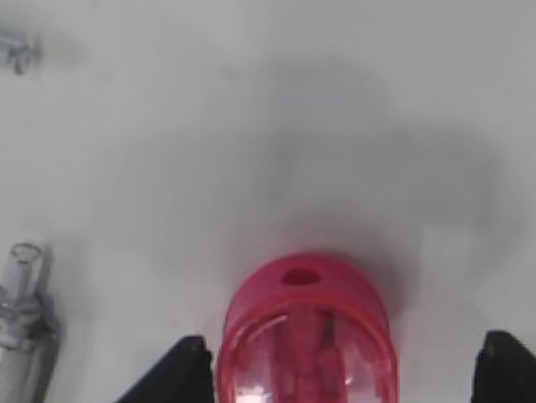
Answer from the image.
To line the tool tip up with the grey pen, do you move up or down in the image?
A. down B. up
-> A
How much should the hand move in the plane perpendicular to the gripper's axis to point right at the pink pencil sharpener?
-> left by 0.007 m, down by 0.007 m
Could you work out how far sideways the hand has to go to line up with the grey pen?
A. left by 0.069 m B. right by 0.069 m
-> A
